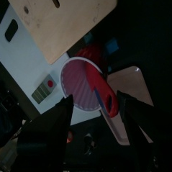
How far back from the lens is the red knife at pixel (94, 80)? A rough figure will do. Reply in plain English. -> I'd estimate 20 centimeters.
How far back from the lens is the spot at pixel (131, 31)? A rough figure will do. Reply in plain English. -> I'd estimate 24 centimeters.
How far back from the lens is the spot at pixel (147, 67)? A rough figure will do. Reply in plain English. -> I'd estimate 26 centimeters.
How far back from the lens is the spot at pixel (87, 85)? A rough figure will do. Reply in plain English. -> I'd estimate 28 centimeters.
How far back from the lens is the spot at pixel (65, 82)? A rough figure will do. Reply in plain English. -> I'd estimate 24 centimeters.
